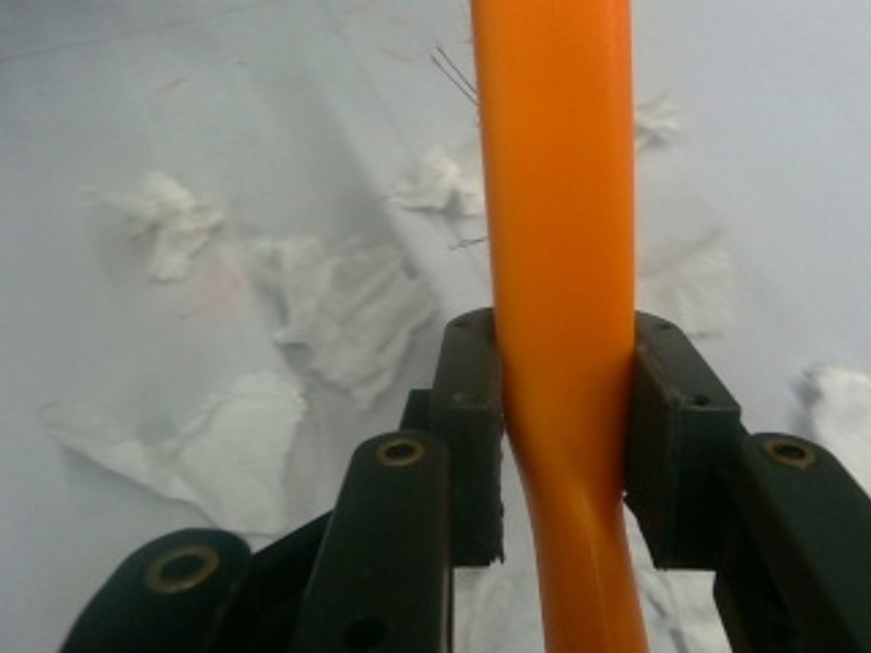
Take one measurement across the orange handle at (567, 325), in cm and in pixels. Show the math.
Actual size ≈ 2.1 cm
Endpoints: (497, 328), (633, 323)
Apparent size = √((633 − 497)² + (328 − 323)²) = 136 px
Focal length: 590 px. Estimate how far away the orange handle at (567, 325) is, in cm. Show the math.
Depth = focal length × actual size ÷ apparent size = 590 × 2.1 ÷ 136 = 9.1 cm
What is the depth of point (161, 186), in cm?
23.7
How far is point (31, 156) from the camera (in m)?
0.24
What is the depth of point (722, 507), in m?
0.08
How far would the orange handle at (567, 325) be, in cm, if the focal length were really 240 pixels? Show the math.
Depth = focal length × actual size ÷ apparent size = 240 × 2.1 ÷ 136 = 3.7 cm
